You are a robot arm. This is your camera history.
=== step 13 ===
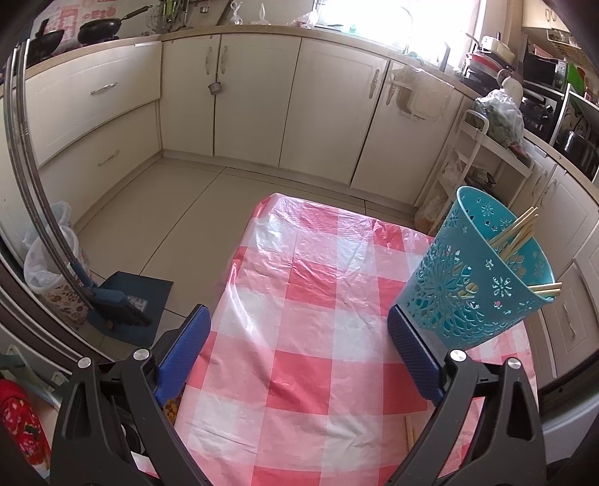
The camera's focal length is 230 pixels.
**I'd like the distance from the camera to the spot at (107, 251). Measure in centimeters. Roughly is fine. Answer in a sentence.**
The spot at (107, 251) sits 69 cm from the camera.

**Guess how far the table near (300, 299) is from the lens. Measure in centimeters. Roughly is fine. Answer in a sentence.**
The distance from the camera to the table near (300, 299) is 24 cm.

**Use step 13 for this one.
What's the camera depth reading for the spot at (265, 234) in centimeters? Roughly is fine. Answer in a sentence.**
Relative to the camera, the spot at (265, 234) sits at a depth of 29 cm.

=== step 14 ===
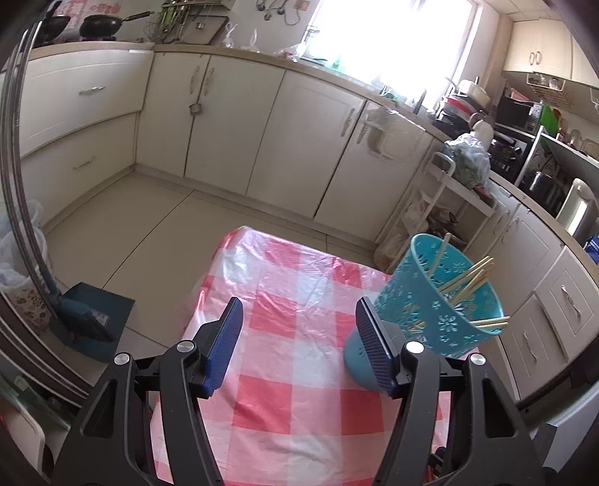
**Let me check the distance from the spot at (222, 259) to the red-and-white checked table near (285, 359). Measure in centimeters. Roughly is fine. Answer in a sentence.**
Taking depth into account, the spot at (222, 259) and the red-and-white checked table near (285, 359) are 15 cm apart.

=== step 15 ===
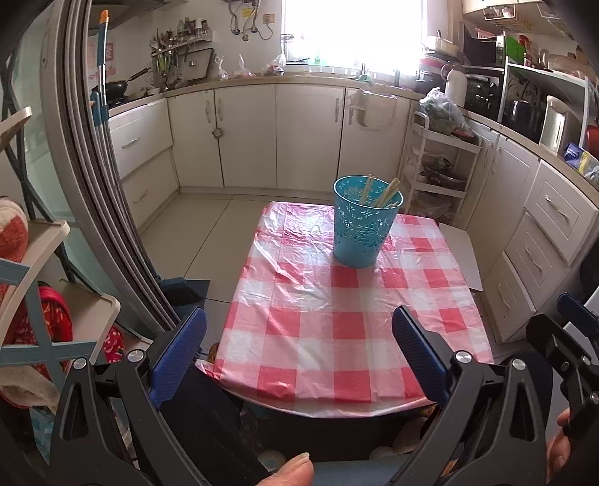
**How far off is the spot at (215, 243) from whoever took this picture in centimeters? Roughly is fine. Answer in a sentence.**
From where the picture was taken, the spot at (215, 243) is about 117 cm away.

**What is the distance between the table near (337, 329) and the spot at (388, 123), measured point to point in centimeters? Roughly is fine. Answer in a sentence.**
distance from the table near (337, 329) to the spot at (388, 123) is roughly 105 cm

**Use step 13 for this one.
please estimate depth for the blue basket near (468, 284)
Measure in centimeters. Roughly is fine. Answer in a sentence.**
The camera is separated from the blue basket near (468, 284) by 12 cm.

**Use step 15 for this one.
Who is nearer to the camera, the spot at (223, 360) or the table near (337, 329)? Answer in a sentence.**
Checking the spot at (223, 360) against the table near (337, 329), the one with less depth is the spot at (223, 360).

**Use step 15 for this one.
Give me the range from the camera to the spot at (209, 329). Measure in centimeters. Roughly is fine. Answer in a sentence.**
The range from the camera to the spot at (209, 329) is 80 cm.

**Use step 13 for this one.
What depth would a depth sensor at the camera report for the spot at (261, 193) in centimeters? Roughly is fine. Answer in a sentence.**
In camera coordinates, the spot at (261, 193) has a depth of 108 cm.

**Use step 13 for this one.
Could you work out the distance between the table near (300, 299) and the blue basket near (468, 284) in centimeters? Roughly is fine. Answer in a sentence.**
From the table near (300, 299) to the blue basket near (468, 284) it is 16 cm.

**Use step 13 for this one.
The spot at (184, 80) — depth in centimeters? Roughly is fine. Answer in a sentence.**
Judging by eye, the spot at (184, 80) is 83 cm from the camera.

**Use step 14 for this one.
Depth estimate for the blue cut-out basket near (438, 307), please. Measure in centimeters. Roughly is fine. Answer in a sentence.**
The estimated depth of the blue cut-out basket near (438, 307) from the camera is 14 cm.

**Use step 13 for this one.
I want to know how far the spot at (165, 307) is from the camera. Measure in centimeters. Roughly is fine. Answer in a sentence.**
The estimated depth of the spot at (165, 307) from the camera is 61 cm.

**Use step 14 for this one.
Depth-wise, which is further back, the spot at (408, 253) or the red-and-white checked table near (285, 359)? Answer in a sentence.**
When the spot at (408, 253) and the red-and-white checked table near (285, 359) are compared by camera distance, the farther is the red-and-white checked table near (285, 359).

